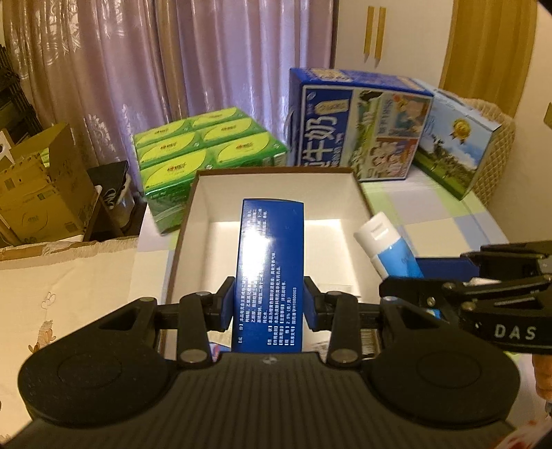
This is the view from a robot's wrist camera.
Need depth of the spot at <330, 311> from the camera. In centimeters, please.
10.6 cm
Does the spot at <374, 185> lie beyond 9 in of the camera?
yes
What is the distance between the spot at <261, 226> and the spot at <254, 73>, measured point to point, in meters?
1.314 m
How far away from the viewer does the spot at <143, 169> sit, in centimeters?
41.9 cm
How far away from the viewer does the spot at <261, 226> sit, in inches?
6.0 in
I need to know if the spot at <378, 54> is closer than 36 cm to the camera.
no
